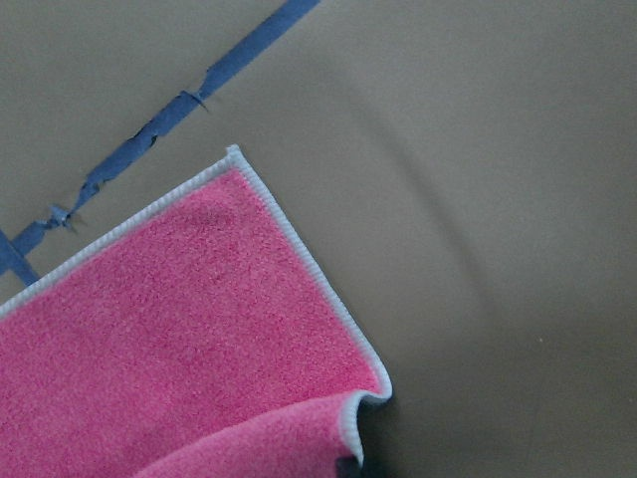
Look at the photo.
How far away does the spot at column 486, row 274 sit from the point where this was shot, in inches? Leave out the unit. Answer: 8.6
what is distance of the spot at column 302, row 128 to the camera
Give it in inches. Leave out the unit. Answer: 8.5
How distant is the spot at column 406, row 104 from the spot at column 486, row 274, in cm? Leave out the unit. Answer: 8.9
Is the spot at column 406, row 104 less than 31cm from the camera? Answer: yes
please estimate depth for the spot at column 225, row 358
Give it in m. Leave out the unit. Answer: 0.228
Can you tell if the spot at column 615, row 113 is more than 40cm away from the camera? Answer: no
